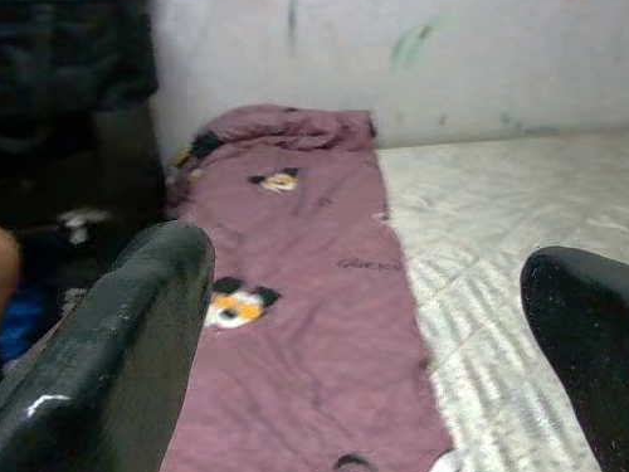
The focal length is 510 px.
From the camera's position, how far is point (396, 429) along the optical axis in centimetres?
54.0

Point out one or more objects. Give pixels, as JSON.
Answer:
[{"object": "white wall", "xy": [466, 25]}]

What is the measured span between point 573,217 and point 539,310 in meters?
1.006

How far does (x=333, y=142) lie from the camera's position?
4.342ft

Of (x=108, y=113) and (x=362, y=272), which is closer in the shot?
(x=362, y=272)

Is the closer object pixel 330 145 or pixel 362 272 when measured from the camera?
pixel 362 272

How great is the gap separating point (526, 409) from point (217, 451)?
0.349 metres

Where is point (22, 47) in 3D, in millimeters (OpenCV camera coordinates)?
(-515, -333, 921)

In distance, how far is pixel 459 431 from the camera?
563 millimetres

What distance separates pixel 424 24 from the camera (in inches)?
51.94

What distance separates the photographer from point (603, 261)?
82mm

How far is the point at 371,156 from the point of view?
1282mm

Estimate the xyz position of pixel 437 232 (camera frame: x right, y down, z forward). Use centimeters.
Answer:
(23.6, -0.7, 97.4)

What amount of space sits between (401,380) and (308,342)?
0.474 ft

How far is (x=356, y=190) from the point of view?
1100 mm

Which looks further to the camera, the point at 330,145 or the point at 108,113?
the point at 330,145

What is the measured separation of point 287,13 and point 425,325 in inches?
36.53

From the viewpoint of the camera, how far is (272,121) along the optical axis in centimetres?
133.7
